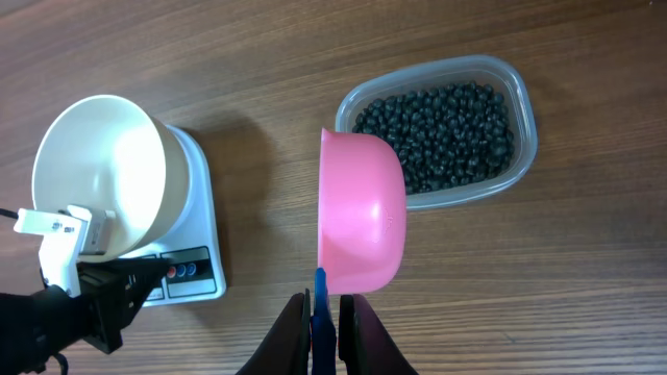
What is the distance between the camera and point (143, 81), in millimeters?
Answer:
About 455 mm
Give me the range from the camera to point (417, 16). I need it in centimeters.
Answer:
About 36.9 cm
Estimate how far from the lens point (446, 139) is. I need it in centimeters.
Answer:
About 30.6 cm
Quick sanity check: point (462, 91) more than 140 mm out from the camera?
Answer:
Yep
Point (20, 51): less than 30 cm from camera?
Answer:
Nope
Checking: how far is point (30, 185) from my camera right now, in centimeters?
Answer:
About 49.2 cm
